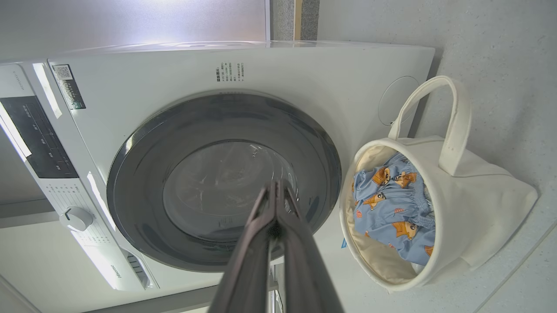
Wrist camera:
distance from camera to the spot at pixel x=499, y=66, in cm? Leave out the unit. 34.9
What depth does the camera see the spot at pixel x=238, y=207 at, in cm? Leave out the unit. 55.9
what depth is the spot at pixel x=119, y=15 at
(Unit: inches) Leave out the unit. 34.5
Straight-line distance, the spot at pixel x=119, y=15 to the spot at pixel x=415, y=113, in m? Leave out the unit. 1.168
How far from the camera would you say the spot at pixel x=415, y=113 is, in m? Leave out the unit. 0.505
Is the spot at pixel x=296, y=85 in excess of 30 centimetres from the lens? yes
